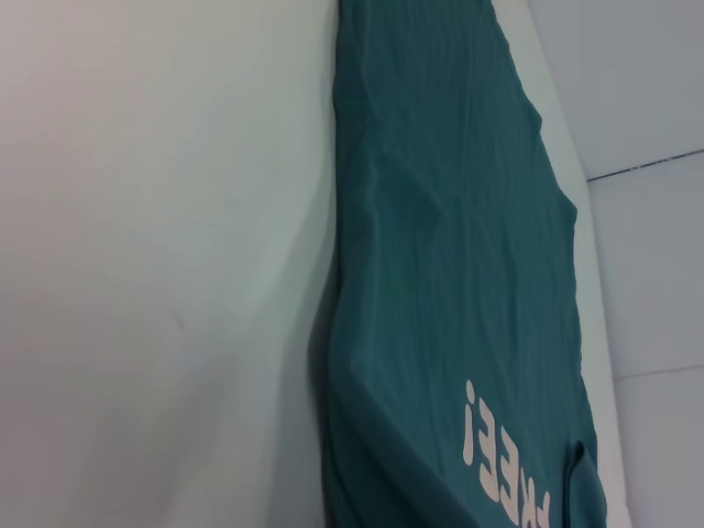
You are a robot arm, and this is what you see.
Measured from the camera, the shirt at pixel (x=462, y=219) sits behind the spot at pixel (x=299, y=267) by 19.1 centimetres.
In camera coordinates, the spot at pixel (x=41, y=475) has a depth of 13.1 centimetres.
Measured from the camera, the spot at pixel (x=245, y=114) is 22.7 centimetres away.
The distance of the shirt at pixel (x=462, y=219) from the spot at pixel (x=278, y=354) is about 24.2 centimetres.
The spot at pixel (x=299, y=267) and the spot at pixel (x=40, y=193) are 10.7 centimetres apart.
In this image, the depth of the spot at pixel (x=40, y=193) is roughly 14.5 centimetres.
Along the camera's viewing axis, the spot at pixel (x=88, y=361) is 14.7 centimetres out.
